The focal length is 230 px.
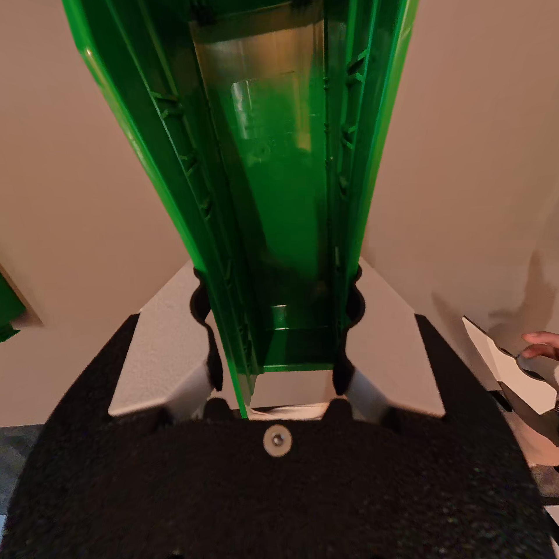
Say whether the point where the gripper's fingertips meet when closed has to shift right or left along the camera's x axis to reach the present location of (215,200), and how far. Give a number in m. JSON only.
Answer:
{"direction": "left", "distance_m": 0.041}

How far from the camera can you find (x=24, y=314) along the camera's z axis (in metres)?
0.358

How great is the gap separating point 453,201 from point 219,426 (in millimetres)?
334

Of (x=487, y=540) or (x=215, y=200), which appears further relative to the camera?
(x=215, y=200)

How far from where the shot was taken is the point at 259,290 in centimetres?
23.1

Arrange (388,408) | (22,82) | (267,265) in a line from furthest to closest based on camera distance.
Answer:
(22,82) → (267,265) → (388,408)

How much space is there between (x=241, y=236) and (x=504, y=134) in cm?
29.4

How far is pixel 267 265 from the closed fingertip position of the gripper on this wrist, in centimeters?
6.4

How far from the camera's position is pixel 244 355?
0.186 meters

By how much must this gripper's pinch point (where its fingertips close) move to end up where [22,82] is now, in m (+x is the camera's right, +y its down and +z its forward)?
(-0.259, -0.184, 0.083)

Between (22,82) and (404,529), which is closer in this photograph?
(404,529)

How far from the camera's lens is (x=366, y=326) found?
8.4cm

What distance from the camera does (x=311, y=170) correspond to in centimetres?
17.1

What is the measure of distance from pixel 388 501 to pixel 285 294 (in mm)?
193

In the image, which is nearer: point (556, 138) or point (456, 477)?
point (456, 477)

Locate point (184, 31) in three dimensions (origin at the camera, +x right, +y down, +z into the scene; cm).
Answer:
(-5.2, -13.5, 12.8)

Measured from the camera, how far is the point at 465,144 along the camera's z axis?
0.249 meters

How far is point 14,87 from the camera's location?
23.8 cm

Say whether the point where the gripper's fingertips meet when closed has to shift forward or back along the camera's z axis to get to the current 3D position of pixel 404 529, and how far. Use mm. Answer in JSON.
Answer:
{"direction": "back", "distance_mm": 114}

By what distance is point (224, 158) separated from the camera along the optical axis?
0.551ft

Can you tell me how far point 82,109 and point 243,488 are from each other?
1.168 ft

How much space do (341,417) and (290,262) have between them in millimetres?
164

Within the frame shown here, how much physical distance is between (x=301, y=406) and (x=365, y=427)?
1.484ft

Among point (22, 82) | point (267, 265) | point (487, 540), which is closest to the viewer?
point (487, 540)

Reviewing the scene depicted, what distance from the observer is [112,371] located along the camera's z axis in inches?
2.67

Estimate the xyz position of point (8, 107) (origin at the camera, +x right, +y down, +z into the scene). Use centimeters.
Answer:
(-28.4, -18.0, 24.5)

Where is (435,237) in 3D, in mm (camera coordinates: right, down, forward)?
(194, -53, 293)
